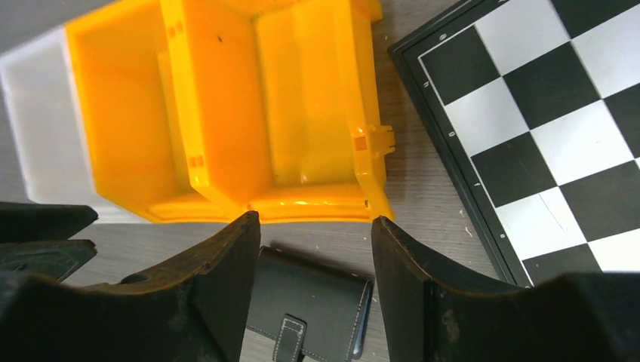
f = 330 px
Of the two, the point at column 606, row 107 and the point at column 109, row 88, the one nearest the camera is the point at column 606, row 107.
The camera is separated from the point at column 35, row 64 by 33 centimetres.
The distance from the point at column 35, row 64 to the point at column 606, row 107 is 48 centimetres.
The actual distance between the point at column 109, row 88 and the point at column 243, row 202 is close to 17 centimetres.
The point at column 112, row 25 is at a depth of 25 centimetres.
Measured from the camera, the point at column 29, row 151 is 38 centimetres away.
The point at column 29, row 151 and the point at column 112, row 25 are 23 centimetres apart.
